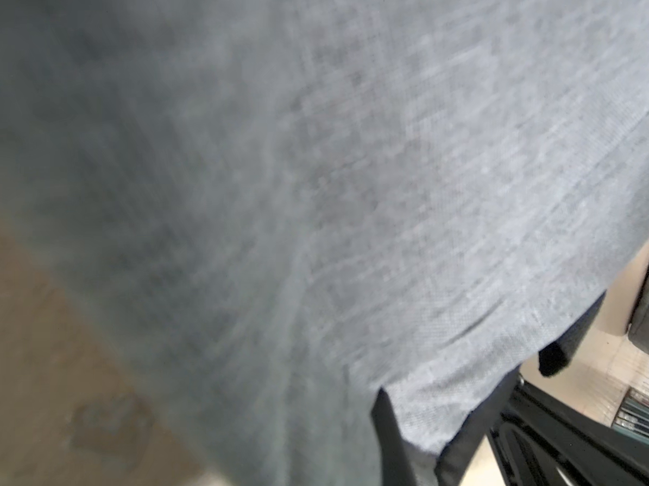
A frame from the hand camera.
How far is pixel (536, 437) from where the picture was taken, in inches?
Approximately 5.6 inches.

What depth does the camera see pixel (515, 478) at, in inches?
Around 6.0 inches.

Between pixel (64, 327) and pixel (443, 424), what's closest to the camera?
Pixel (64, 327).

Depth reading at pixel (549, 455), in inches?
I'd estimate 5.4 inches.

closer to camera: pixel (432, 394) or pixel (355, 470)?
Pixel (355, 470) is nearer the lens.

